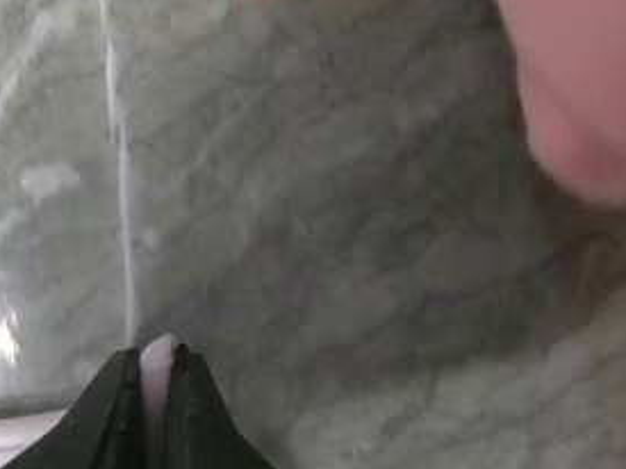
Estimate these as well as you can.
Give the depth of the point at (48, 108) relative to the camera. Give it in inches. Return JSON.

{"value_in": 5.3}

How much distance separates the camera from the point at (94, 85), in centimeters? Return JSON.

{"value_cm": 13.3}

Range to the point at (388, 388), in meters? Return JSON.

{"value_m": 0.159}

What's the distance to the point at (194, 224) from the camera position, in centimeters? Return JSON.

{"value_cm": 14.3}

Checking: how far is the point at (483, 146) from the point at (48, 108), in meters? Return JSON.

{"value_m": 0.068}

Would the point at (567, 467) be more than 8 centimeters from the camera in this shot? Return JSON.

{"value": true}

